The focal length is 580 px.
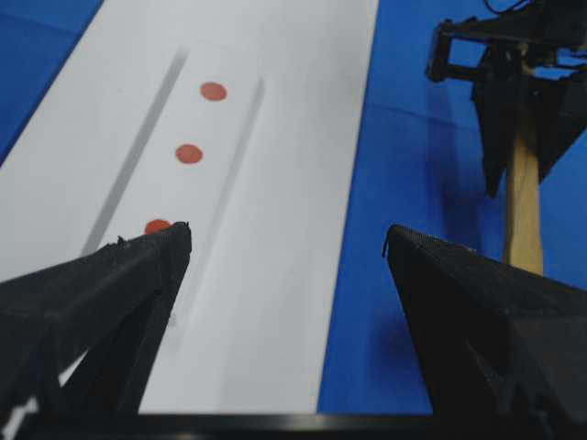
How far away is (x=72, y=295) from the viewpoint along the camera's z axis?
0.339 ft

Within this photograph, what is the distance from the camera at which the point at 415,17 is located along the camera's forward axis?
0.551 metres

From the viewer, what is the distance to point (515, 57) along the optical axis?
36.6 centimetres

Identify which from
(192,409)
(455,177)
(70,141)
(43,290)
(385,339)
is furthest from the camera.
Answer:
(455,177)

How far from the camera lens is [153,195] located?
1.203ft

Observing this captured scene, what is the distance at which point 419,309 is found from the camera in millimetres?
141

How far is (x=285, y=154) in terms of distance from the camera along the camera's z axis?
0.427 metres

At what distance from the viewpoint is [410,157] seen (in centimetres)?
45.0

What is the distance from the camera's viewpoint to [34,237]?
0.355m

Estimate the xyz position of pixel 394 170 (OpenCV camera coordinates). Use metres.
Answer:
(0.084, -0.035, 0.440)

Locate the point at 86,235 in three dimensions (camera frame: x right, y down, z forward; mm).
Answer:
(-122, 11, 362)

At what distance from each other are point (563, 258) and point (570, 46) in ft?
0.538

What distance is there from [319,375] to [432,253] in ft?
0.740

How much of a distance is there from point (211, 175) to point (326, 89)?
14.2cm

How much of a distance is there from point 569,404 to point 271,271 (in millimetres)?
290

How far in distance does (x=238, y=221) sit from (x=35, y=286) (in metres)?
0.280

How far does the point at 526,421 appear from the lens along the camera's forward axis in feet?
0.278

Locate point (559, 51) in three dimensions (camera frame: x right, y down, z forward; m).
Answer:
(0.163, -0.097, 0.342)

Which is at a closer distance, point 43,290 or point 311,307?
point 43,290

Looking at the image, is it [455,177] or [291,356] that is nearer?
[291,356]

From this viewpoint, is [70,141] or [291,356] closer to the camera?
[291,356]

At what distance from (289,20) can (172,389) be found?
0.335 meters

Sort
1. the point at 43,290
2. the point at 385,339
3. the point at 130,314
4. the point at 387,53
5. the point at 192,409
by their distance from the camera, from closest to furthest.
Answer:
the point at 43,290 → the point at 130,314 → the point at 192,409 → the point at 385,339 → the point at 387,53
